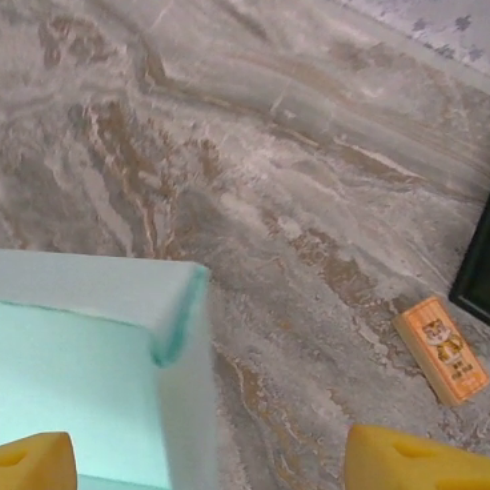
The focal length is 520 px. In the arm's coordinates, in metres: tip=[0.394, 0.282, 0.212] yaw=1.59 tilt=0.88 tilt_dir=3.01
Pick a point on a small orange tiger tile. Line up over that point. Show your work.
Small orange tiger tile: pixel (438, 350)
Spot straight below the gripper: (159, 473)
Offset right in the picture: about 0.170 m
Offset up in the picture: about 0.067 m
Picture right, in the arm's axes = (cos(yaw), sin(yaw)) = (cos(1.59), sin(1.59)) = (-0.019, 1.000)
Picture up, in the arm's axes = (-sin(yaw), cos(yaw)) = (-1.000, -0.019)
Move = offset right * picture right + offset up * picture up = 0.170 * (-0.019, 1.000) + 0.067 * (-1.000, -0.019) = (-0.070, 0.169) m
Goal = tip + move = (0.394, 0.282) + (-0.070, 0.169) = (0.324, 0.451) m
Distance to move = sqrt((-0.070)^2 + 0.169^2) = 0.183 m
Lined up before the move (within 0.02 m)? 0.183 >= 0.02, so no
